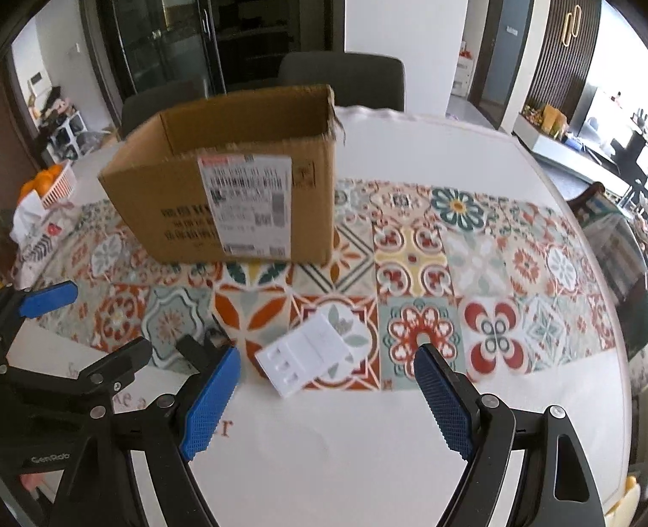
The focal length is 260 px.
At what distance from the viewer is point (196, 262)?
294 mm

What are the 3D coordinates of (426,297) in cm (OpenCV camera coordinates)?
(11.2, 3.6, 27.2)

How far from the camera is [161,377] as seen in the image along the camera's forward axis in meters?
0.222

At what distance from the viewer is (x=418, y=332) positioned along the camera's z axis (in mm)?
249

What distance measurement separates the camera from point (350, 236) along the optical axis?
12.60 inches

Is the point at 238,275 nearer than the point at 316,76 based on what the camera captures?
Yes

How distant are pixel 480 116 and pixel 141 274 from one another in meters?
3.421

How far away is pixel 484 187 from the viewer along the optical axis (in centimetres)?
38.6

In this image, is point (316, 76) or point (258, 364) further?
point (316, 76)

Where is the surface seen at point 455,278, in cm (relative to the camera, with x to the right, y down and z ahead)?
(15.6, 1.6, 28.4)

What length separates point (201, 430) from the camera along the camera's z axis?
0.220 ft

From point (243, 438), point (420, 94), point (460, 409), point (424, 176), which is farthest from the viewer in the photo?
point (420, 94)

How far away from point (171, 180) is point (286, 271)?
0.158 m

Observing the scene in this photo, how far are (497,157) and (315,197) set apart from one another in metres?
0.493

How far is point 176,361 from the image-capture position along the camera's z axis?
234mm

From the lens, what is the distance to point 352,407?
0.692 ft

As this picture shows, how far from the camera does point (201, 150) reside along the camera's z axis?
1.036 feet

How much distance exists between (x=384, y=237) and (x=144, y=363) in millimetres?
283

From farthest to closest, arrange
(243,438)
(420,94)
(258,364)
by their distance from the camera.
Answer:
(420,94) > (258,364) > (243,438)

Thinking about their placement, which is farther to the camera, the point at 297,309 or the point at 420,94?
the point at 420,94

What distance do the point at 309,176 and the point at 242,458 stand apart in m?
0.251

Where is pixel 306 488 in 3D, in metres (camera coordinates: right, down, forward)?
(-0.016, 0.197, 0.167)

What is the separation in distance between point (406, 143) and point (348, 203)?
0.725ft
